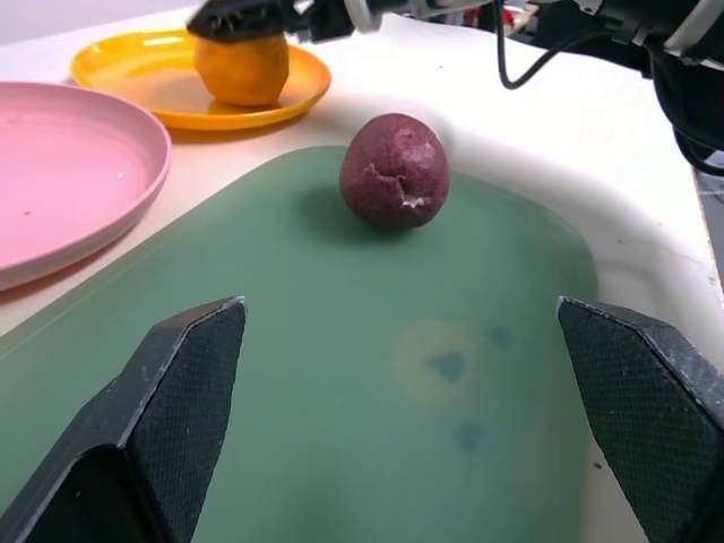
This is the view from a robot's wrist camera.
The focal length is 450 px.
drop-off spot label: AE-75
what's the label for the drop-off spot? the drop-off spot is labelled AE-75.
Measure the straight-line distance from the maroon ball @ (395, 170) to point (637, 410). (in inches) 6.5
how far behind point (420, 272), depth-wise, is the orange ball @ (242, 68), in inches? 3.5
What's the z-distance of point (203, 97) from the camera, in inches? 14.3
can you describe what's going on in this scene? a gripper is reaching over a white table with a green mat, and a round dark purple item is sitting on the mat. there's a pink plate off to the left and a yellow-orange plate behind it. another robot arm is at the top, with its gripper at a round orange item over that plate.
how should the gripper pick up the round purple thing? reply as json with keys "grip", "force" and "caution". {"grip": "close the two jaws evenly around its sides", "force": "gentle to moderate", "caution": "it's round and could roll, and its surface has a crack, so don't squeeze hard"}
